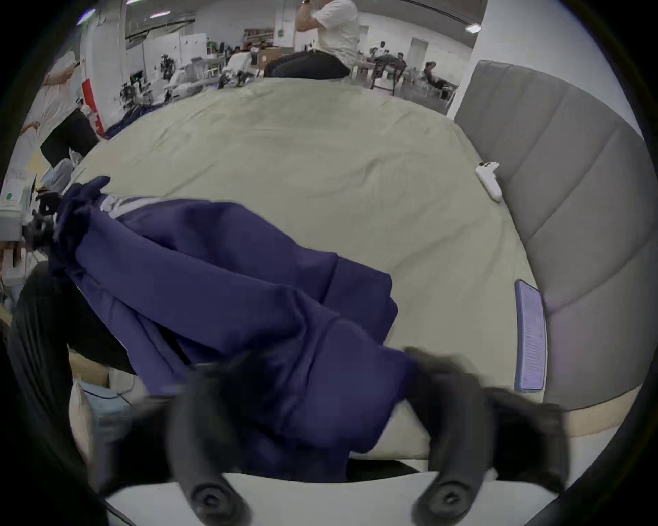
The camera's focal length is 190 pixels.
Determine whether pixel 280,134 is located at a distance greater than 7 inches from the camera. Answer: yep
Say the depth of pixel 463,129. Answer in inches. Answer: 21.3 inches
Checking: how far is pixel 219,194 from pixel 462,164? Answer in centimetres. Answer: 50.4 centimetres
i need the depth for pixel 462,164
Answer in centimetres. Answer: 35.4 centimetres
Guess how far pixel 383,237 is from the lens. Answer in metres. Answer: 0.210 metres
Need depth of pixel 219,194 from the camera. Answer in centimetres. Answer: 22.0 centimetres
